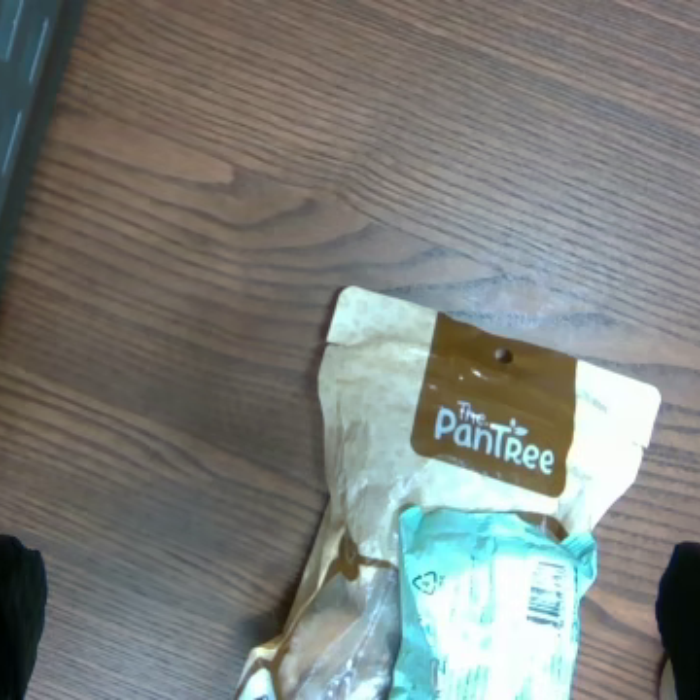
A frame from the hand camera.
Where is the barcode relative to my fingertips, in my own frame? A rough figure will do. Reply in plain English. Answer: To get to the barcode: 3 in right, 5 in down and 4 in forward.
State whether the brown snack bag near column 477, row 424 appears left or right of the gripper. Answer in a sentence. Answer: I'm going with right.
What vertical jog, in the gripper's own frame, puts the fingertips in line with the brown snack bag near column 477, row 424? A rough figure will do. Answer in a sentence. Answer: In the end effector's frame, the vertical correction needed to align with the brown snack bag near column 477, row 424 is 3 in down.
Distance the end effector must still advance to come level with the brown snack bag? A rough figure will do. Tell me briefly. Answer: Around 6 in to go.
